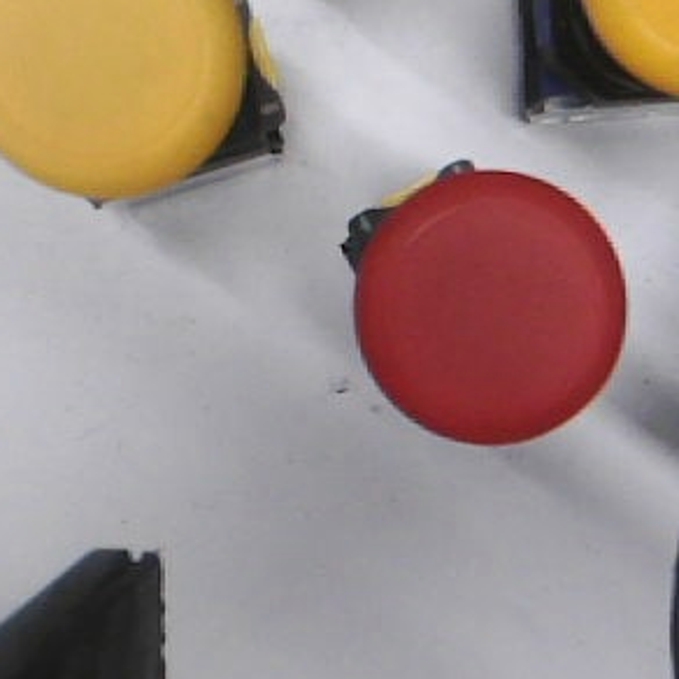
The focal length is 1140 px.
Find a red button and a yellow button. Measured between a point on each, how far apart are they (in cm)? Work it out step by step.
Red button: pixel (489, 280), depth: about 15.6 cm
Yellow button: pixel (101, 49), depth: about 15.0 cm
Difference in the image plane: about 5.9 cm
Depth difference = 15.6 - 15.0 = 0.6 cm
Total distance = sqrt(difference in the image plane^2 + depth difference^2) = sqrt(5.9^2 + 0.6^2) = 5.9 cm
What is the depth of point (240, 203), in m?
0.228
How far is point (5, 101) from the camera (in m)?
0.151
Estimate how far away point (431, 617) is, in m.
0.237
